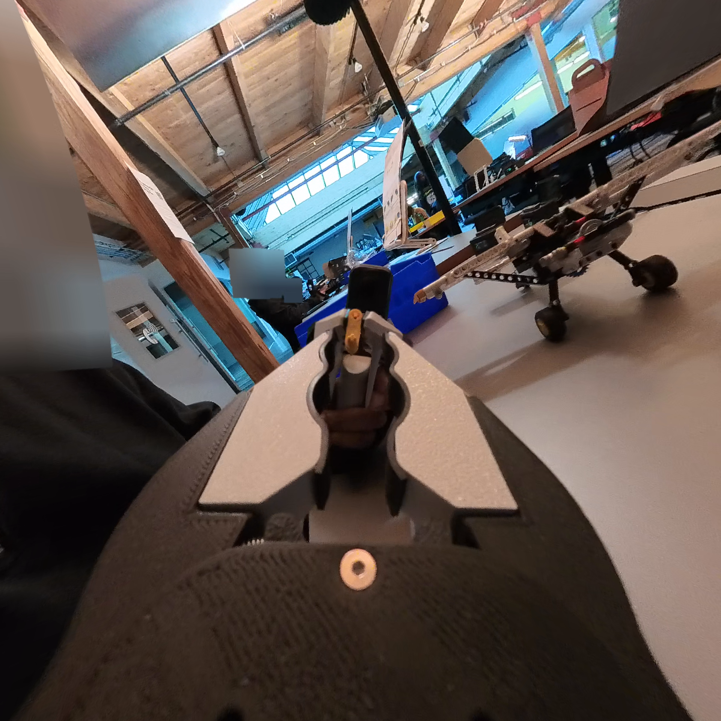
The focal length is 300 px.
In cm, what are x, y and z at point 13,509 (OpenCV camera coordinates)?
(-22.6, 9.7, 19.7)

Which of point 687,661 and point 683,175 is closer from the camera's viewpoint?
point 687,661

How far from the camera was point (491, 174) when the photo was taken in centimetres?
266.7

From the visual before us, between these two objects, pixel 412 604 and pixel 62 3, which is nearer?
pixel 412 604

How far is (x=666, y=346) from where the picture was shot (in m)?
0.210

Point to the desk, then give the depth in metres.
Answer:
(585, 429), 0.189 metres

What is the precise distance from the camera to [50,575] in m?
0.192

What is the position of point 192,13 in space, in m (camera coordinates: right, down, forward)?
(-0.969, -1.995, 1.741)

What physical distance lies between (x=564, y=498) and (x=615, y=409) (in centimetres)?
16.9

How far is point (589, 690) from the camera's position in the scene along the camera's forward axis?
0.127 ft

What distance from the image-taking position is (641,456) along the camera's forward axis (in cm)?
15.8

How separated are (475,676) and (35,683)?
255 millimetres

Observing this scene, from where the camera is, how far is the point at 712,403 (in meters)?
0.161

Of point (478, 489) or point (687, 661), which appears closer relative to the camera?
point (478, 489)

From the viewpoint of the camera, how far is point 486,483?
0.068m

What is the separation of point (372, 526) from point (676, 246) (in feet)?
1.342

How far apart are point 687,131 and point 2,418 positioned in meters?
2.480

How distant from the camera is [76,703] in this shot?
0.125 feet
